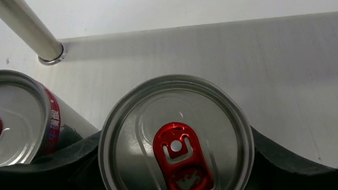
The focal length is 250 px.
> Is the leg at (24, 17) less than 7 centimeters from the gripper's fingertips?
No.
